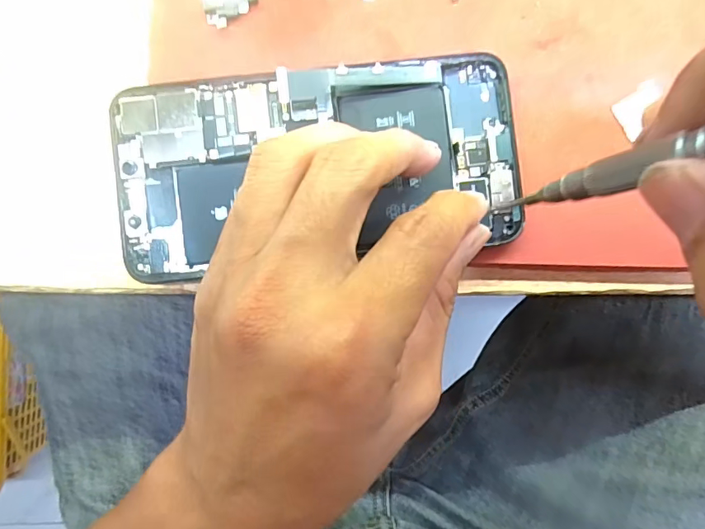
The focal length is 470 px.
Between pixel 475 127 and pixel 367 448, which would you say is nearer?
pixel 367 448

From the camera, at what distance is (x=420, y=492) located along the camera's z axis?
1.208 ft

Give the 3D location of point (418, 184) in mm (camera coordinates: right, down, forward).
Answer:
(26, -32, 183)

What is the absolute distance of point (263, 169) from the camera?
13.4 centimetres

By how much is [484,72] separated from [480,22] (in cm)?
2.1

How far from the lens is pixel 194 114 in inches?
6.96

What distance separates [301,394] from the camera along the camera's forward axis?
11.0 centimetres

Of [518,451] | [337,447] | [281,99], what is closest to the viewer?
[337,447]

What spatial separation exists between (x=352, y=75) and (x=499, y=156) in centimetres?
6.6

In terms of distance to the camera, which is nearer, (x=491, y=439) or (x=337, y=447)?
(x=337, y=447)

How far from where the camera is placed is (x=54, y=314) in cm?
27.8

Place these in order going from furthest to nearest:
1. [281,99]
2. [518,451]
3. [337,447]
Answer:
1. [518,451]
2. [281,99]
3. [337,447]

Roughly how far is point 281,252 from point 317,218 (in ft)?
0.043

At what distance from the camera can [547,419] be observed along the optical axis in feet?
1.104

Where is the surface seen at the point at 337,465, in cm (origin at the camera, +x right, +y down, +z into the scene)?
(-0.4, 5.2, 12.5)

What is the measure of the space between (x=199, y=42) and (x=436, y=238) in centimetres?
12.7

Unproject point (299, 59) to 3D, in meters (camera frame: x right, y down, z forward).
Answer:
(-0.021, -0.082, 0.182)

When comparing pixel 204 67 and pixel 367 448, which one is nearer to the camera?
pixel 367 448

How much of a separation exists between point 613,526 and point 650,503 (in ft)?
0.084

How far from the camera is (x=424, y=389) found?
0.147 metres

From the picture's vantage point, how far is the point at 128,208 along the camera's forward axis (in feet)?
0.588

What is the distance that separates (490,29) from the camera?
187 millimetres

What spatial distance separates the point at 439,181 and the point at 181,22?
0.121m
